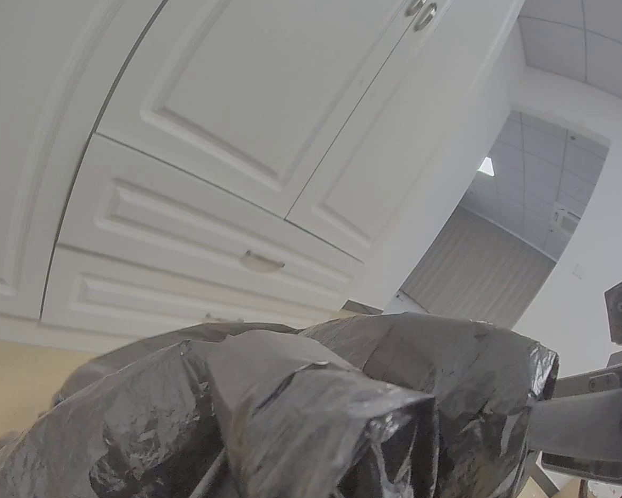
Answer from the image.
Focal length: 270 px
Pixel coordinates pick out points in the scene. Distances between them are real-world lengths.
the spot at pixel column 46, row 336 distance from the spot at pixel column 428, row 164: 107.8 cm
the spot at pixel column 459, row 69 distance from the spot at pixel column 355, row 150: 46.1 cm
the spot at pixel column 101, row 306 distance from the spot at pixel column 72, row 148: 29.9 cm
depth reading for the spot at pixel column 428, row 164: 82.4 cm
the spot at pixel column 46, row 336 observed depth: 37.0 cm
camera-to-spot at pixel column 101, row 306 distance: 42.3 cm
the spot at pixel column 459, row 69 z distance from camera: 70.3 cm
